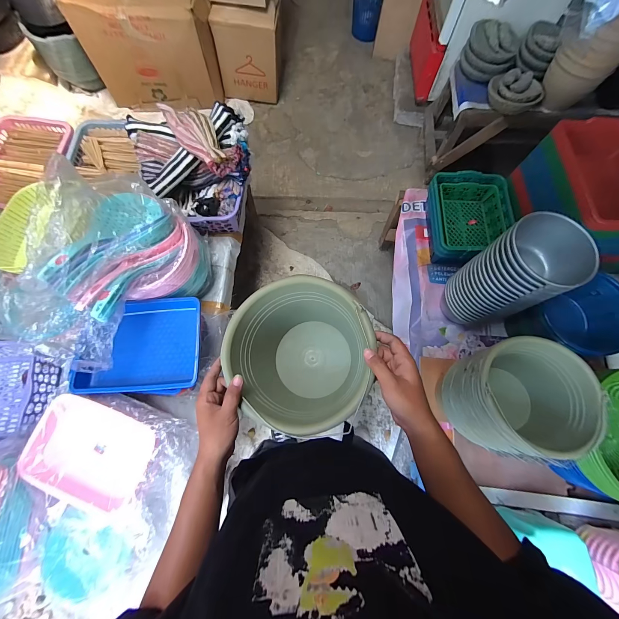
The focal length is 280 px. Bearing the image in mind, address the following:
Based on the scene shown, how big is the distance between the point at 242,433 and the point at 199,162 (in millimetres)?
1116

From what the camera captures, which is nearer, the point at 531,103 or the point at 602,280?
the point at 602,280

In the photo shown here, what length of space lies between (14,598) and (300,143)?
245.4 cm

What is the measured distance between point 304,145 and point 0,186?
4.670 feet

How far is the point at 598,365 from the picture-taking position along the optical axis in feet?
3.16

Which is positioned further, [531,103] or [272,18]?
[272,18]

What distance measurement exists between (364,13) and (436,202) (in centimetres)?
172.5

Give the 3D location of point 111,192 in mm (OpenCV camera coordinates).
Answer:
(-543, -321, 763)

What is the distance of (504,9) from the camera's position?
1.17 metres

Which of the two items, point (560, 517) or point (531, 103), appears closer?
point (560, 517)

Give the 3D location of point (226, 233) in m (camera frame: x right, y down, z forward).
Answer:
(-0.323, -0.297, 1.080)

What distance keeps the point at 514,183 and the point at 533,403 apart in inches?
30.99

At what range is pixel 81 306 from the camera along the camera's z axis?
67.4cm

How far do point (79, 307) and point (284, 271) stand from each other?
96.6 cm

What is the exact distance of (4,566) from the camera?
629mm

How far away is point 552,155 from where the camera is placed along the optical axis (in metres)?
0.88

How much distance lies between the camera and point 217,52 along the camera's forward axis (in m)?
1.54

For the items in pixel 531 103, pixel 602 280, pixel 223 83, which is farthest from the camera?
pixel 223 83

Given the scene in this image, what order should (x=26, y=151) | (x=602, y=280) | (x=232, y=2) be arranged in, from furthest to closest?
1. (x=232, y=2)
2. (x=26, y=151)
3. (x=602, y=280)

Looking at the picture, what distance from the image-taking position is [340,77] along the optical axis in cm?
188.0

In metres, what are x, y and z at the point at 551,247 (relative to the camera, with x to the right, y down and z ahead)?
(0.619, -0.158, 0.709)

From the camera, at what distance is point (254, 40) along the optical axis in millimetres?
1498

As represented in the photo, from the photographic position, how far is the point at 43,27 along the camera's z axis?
4.878ft
